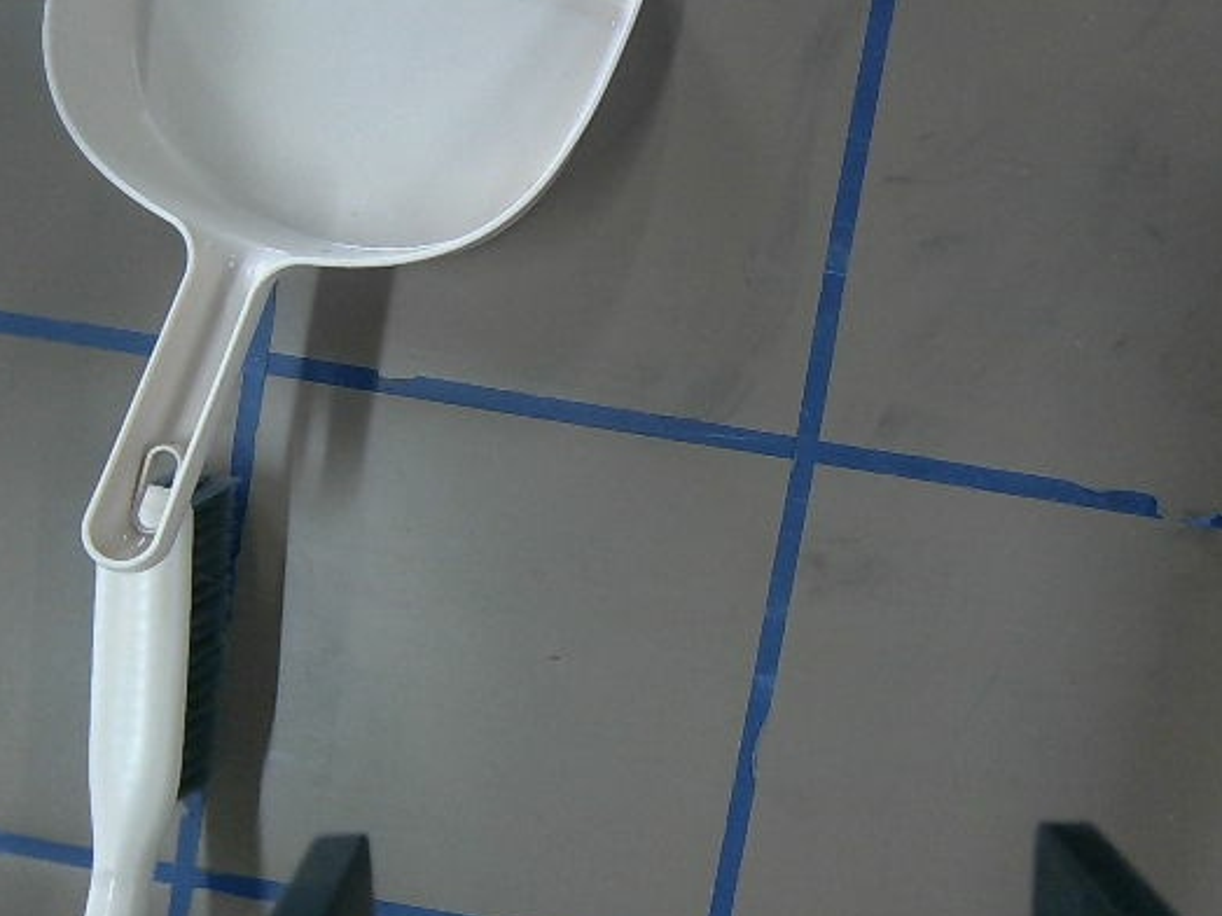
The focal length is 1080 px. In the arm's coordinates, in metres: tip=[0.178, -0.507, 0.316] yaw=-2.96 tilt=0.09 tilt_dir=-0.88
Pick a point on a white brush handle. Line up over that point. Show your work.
White brush handle: pixel (141, 611)
Going straight down, the gripper lands at: (680, 582)
Gap right in the picture: about -0.215 m
Gap up in the picture: about 0.000 m
Picture right, in the arm's axes = (cos(yaw), sin(yaw)) = (cos(-2.96), sin(-2.96)) = (-0.984, -0.181)
Picture up, in the arm's axes = (-sin(yaw), cos(yaw)) = (0.181, -0.984)
Move = gap right * picture right + gap up * picture up = -0.215 * (-0.984, -0.181) + 0.000 * (0.181, -0.984) = (0.212, 0.039) m
Goal = tip + move = (0.178, -0.507) + (0.212, 0.039) = (0.390, -0.468) m
Length of the move = sqrt(0.212^2 + 0.039^2) = 0.216 m
Already lined up (within 0.02 m)? 0.216 >= 0.02, so no
